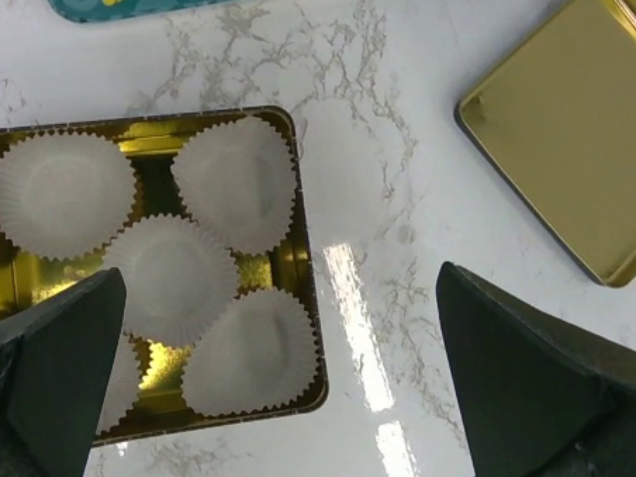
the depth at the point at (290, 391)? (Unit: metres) 0.313m
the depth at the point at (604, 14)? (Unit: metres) 0.415m
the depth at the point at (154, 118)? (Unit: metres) 0.294m
